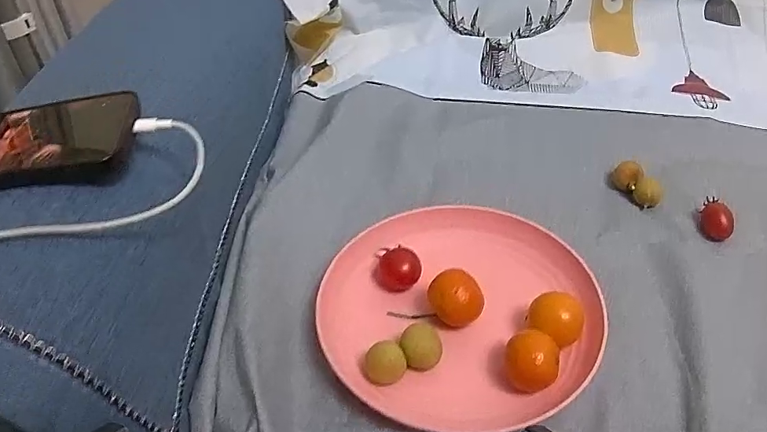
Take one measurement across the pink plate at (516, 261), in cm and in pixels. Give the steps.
Physical size ≈ 20.0 cm
Edges: (316, 301), (605, 340)
Size in the image = √((605 - 316)² + (340 - 301)²) = 292 px
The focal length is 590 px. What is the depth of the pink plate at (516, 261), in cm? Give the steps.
Depth = focal length · physical size / size in the image = 590 · 20.0 / 292 = 40.4 cm
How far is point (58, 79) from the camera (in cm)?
40.9
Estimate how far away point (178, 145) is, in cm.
36.5
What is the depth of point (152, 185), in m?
0.338
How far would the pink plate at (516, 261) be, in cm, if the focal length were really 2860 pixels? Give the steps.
Depth = focal length · physical size / size in the image = 2860 · 20.0 / 292 = 195.9 cm
